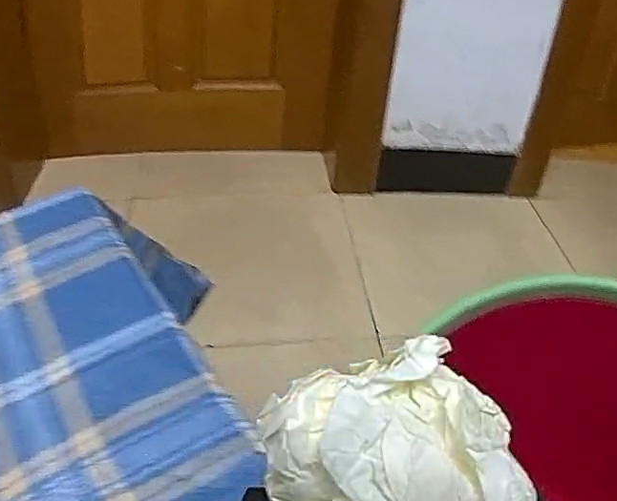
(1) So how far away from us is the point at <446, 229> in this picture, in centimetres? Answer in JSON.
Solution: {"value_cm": 133.2}
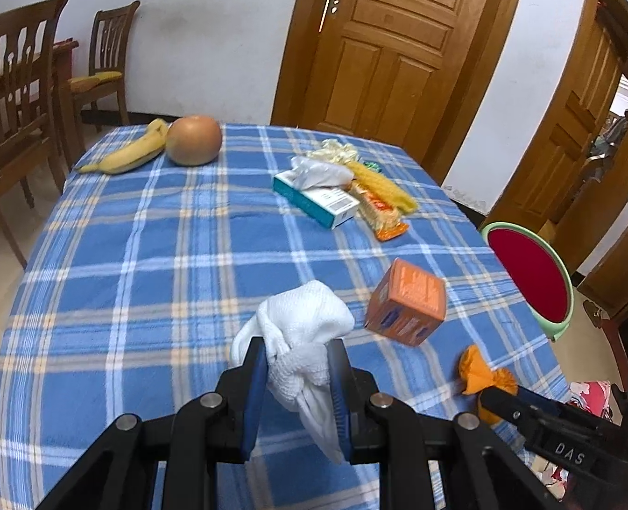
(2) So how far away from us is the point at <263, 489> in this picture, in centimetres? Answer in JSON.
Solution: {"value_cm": 12.0}
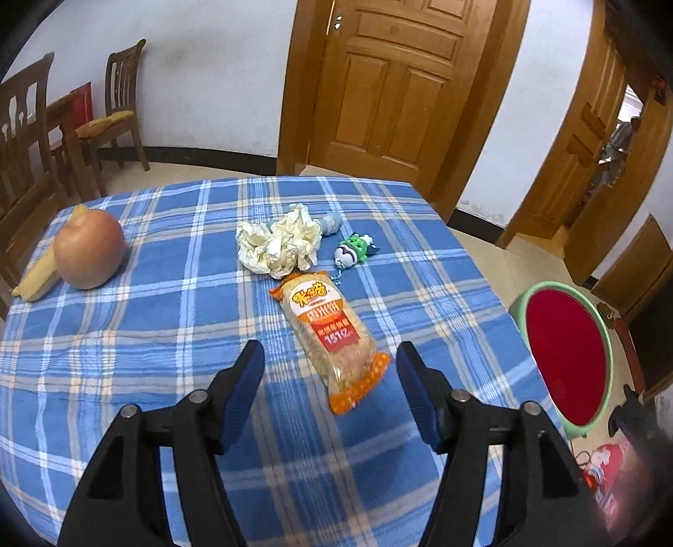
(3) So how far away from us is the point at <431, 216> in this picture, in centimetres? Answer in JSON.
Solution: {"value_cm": 32.0}
